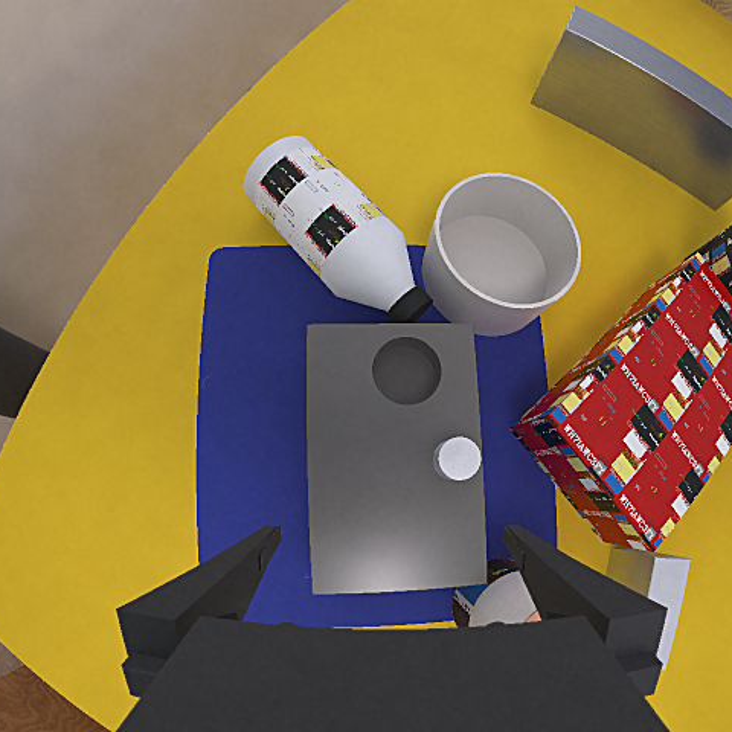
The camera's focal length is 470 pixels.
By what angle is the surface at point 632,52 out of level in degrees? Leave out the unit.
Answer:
1
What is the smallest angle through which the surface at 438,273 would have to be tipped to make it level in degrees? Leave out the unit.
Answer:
89
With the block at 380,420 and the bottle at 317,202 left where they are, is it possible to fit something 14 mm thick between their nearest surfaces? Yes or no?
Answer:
no
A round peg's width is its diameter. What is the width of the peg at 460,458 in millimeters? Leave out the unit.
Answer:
23
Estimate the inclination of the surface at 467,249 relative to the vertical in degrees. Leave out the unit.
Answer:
90
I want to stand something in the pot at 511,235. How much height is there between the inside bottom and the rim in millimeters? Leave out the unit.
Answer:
54
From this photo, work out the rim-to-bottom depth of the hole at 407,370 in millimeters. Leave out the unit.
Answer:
20
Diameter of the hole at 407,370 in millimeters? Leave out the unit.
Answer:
39
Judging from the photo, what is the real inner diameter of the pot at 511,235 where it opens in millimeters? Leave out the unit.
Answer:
97
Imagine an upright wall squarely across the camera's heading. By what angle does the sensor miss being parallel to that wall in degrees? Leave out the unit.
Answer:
77
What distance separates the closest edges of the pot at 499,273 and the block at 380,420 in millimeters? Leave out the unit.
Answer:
18
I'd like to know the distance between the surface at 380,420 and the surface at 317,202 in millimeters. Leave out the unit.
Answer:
144
